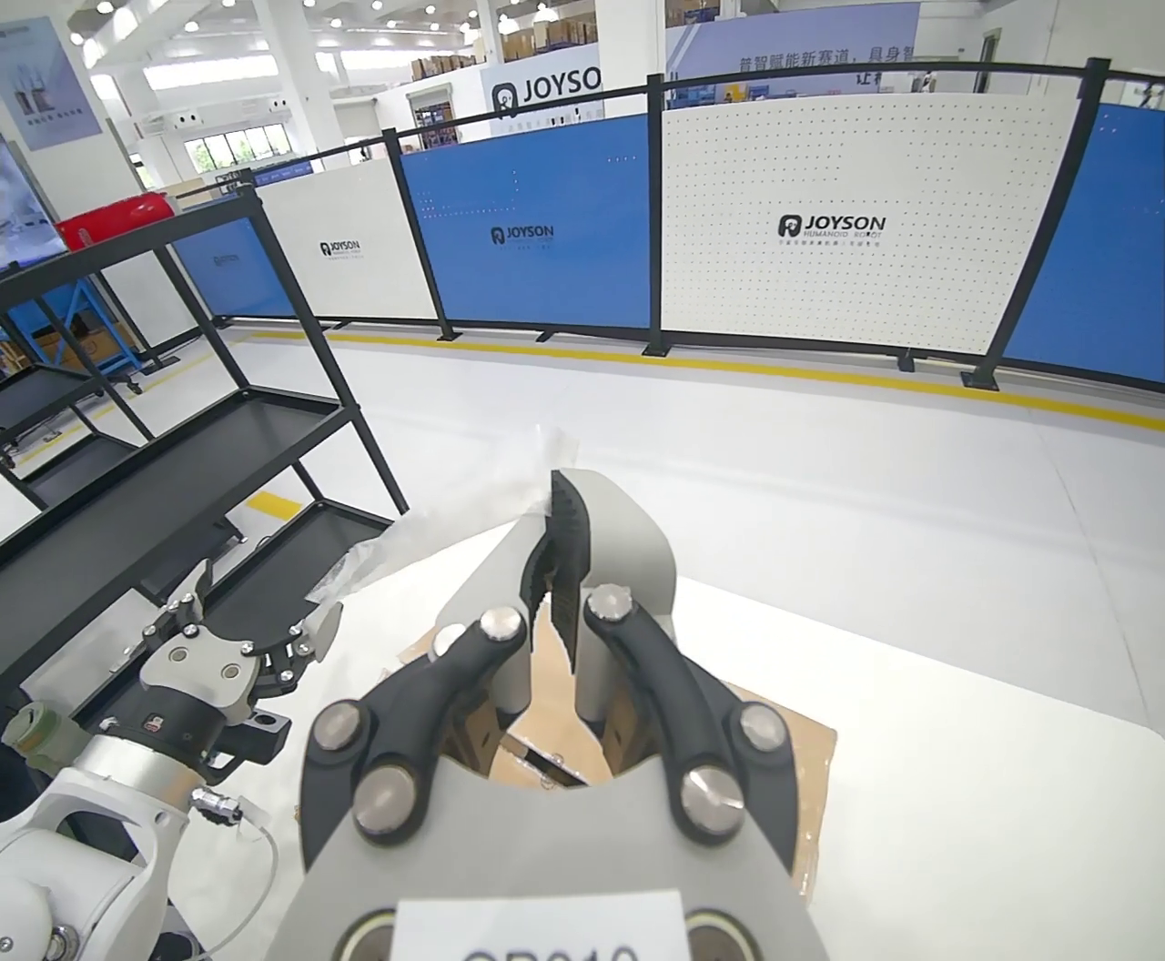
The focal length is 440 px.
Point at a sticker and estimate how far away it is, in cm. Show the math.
Location: (641, 925)
Endpoints: (396, 925), (684, 925)
Size in pixels = 684 - 396 = 288 px
Actual size ~ 3.6 cm
Depth = focal length * actual size / size in pixels = 440 * 3.6 / 288 = 5.5 cm
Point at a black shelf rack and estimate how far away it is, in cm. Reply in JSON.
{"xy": [151, 501], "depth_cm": 67.6}
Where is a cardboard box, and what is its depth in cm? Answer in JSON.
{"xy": [548, 749], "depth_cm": 30.4}
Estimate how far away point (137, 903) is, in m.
0.210
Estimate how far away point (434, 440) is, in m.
1.877
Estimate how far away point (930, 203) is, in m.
1.541
